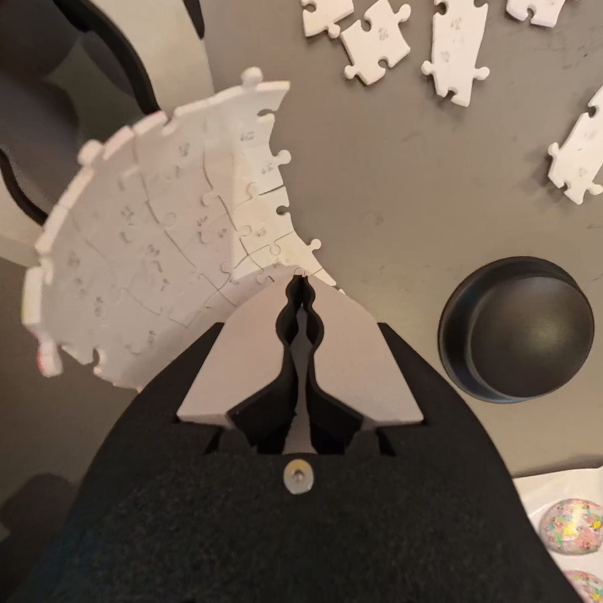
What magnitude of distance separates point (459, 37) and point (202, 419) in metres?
0.205

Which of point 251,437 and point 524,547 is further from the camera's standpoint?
point 251,437

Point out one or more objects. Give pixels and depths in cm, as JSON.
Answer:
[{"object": "curved shell", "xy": [156, 235], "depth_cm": 8.8}, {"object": "bench", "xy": [375, 182], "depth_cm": 14.0}]

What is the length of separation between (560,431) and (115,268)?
26.2 centimetres

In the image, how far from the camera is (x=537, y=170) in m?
0.141

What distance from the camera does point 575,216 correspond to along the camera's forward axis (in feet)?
0.479

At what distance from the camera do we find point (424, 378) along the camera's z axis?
0.243 feet

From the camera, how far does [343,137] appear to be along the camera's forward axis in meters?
0.136

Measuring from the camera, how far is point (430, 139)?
5.41 inches

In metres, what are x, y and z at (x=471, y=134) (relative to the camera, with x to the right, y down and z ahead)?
(0.093, -0.091, 0.138)

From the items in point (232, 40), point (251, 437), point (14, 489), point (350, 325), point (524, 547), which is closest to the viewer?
point (524, 547)

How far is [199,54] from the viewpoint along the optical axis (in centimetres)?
8.3

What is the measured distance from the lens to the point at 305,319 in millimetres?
150

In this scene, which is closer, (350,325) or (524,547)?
(524,547)

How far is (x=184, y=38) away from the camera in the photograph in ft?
0.257

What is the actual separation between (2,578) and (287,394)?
0.866 feet

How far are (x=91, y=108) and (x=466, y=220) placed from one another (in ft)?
0.684

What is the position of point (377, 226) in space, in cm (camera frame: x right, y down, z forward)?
(4.3, -4.2, 14.4)
